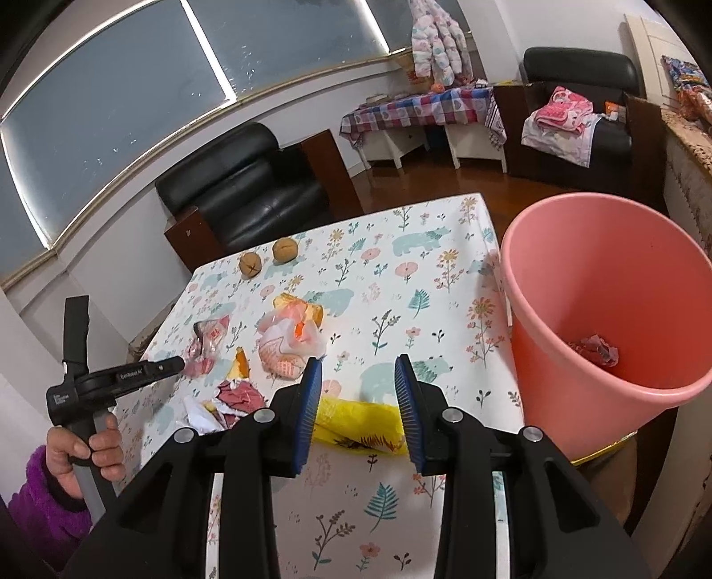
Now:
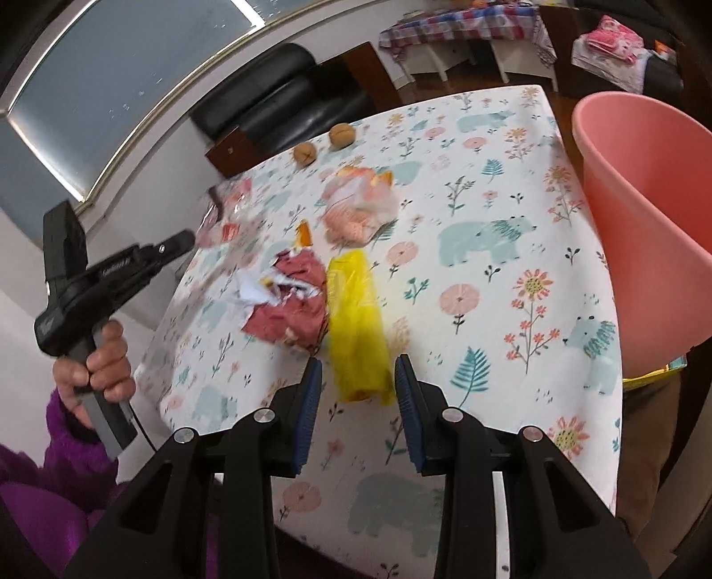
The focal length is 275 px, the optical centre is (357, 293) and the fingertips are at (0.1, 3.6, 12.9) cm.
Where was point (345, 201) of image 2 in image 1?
[276, 342]
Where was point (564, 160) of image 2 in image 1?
[491, 289]
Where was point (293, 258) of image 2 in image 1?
[233, 390]
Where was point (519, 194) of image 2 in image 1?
[441, 331]
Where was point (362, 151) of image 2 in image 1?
[302, 269]
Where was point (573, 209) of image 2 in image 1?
[490, 349]
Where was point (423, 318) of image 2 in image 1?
[342, 456]
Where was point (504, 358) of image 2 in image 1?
[411, 493]
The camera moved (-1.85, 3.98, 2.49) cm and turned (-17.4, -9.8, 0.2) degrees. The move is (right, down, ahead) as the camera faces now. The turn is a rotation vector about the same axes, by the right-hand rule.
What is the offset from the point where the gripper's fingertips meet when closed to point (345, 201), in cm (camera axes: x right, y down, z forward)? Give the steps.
In image 1: (276, 342)
Lens distortion: too large to triangulate
Depth by eye ≈ 18.7 cm
Right of the camera ≈ -0.8 cm
Down from the camera ≈ -6.5 cm
From the fingertips = (right, down, depth) - fingertips = (-0.8, -6.5, 18.7) - (0.1, 3.6, 12.9) = (-0.9, -10.1, 5.8) cm
Between the fingers? no
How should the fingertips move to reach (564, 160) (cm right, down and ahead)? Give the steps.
In image 1: (491, 289)
Lens distortion: too large to triangulate
Depth by eye ≈ 14.5 cm
Right of the camera ≈ 15.7 cm
Down from the camera ≈ -10.1 cm
From the fingertips = (right, down, depth) - fingertips = (15.7, -10.1, 14.5) - (0.1, 3.6, 12.9) = (15.6, -13.7, 1.6) cm
Between the fingers? no
